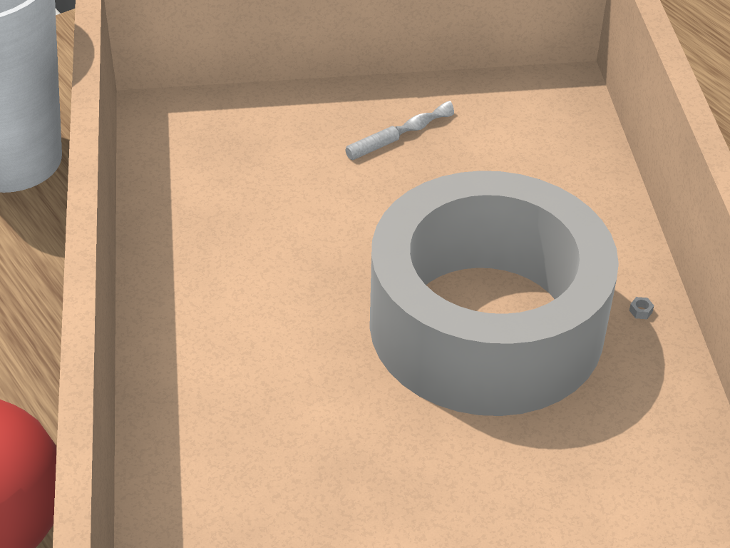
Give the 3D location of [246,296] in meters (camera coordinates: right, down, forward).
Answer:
(-0.057, 0.011, 0.680)

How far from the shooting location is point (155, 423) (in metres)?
0.625

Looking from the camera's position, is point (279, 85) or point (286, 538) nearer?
point (286, 538)

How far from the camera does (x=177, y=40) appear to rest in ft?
2.533

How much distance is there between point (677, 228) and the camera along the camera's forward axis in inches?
27.25

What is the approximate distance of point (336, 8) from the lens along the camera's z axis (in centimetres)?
77.0

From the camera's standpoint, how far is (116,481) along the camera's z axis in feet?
1.976

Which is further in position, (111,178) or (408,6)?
(408,6)

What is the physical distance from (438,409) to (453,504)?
52mm

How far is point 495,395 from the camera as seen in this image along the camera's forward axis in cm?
62.1

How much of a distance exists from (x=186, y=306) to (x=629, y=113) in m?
0.262

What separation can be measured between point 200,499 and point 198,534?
0.018m

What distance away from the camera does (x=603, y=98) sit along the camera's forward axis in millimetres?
792

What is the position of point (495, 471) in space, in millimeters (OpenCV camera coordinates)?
(56, 85, 609)

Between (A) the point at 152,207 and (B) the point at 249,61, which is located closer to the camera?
(A) the point at 152,207

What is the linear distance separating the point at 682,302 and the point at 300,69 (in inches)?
10.05

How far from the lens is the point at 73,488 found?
1.678ft

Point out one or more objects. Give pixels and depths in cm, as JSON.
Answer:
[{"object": "nut", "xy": [641, 304], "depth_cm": 67.7}]
